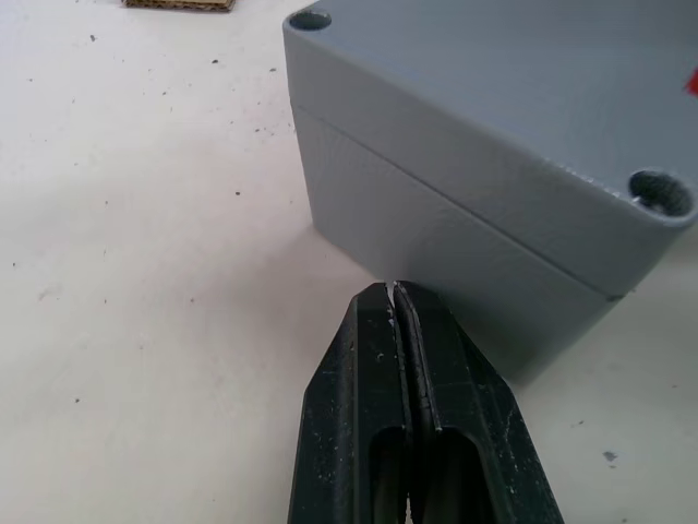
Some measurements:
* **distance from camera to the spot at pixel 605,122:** 0.060 m
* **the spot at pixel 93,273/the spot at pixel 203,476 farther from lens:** the spot at pixel 93,273
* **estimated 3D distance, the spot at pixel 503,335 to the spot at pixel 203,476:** 0.067 m
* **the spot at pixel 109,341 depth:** 0.104 m
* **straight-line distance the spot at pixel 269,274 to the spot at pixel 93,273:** 0.048 m
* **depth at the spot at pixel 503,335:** 0.083 m
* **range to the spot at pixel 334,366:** 0.069 m
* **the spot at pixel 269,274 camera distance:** 0.112 m
